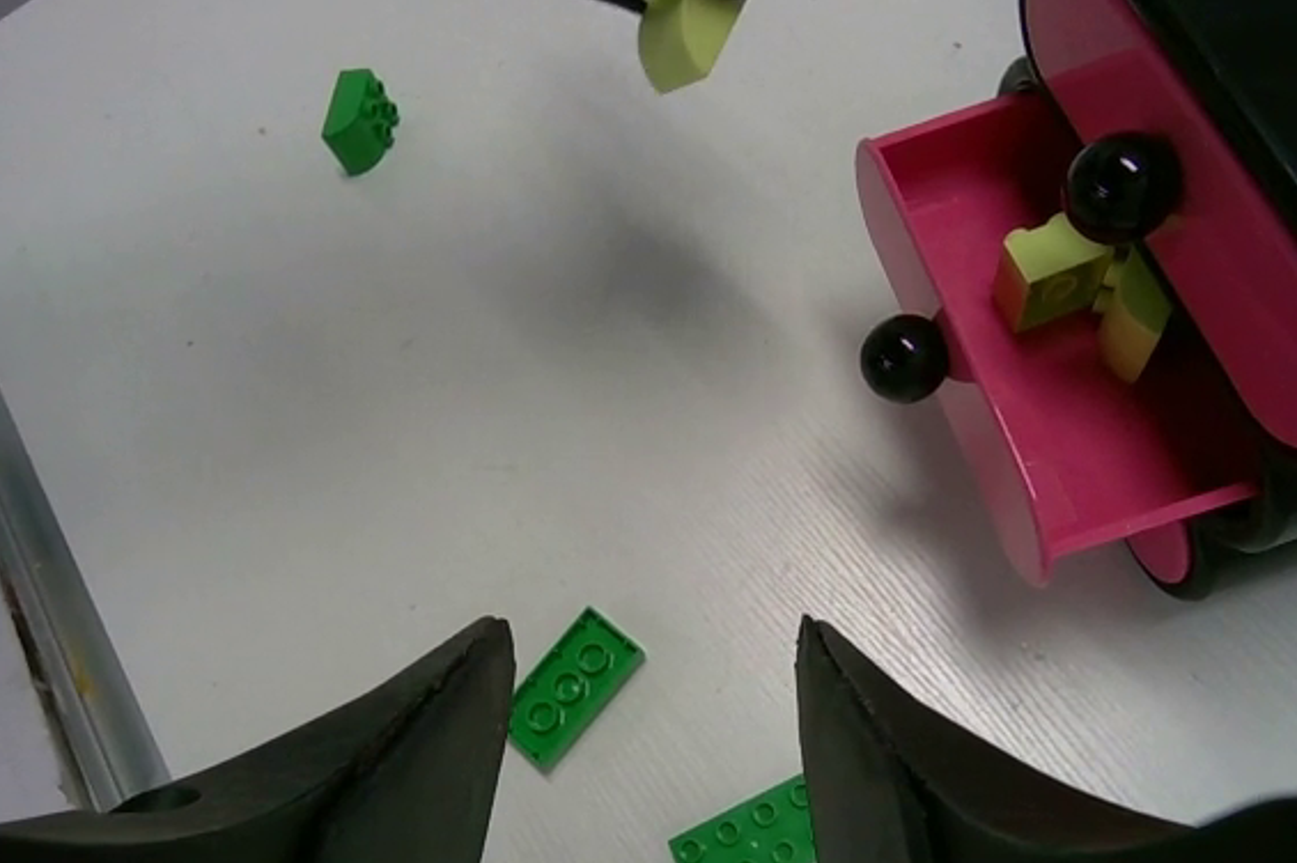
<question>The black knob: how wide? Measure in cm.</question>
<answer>3.0 centimetres</answer>
